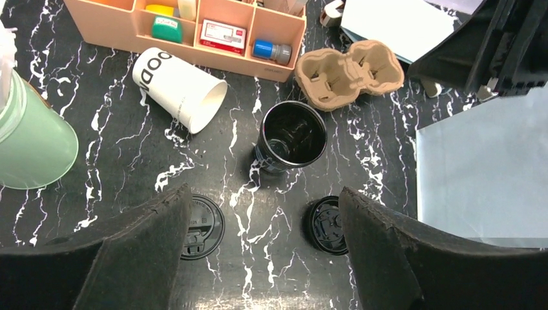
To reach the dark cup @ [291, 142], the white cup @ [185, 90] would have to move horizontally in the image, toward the right.
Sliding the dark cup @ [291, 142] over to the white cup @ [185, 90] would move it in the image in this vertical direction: up.
